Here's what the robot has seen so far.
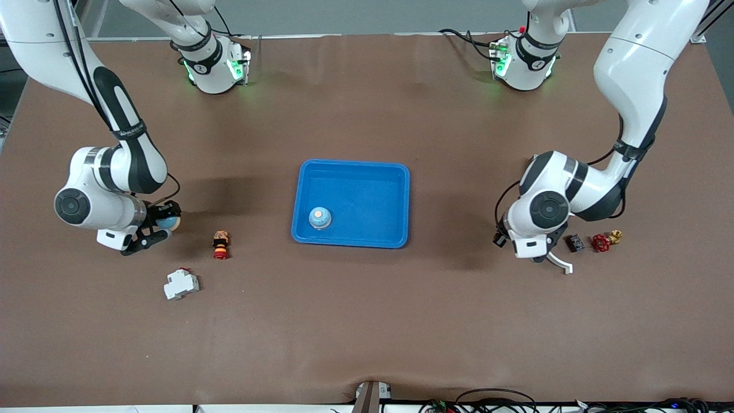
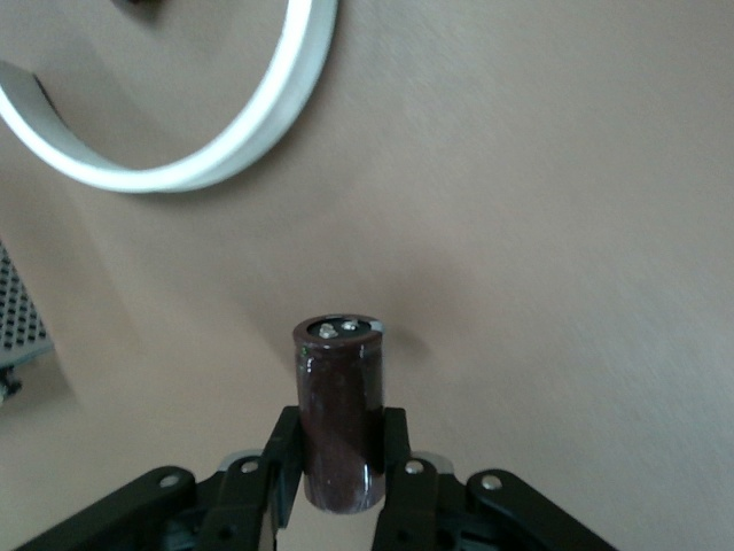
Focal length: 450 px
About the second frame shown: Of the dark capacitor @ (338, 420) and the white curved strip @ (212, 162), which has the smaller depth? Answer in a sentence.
The dark capacitor is closer to the camera.

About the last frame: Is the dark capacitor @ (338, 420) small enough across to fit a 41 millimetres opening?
yep

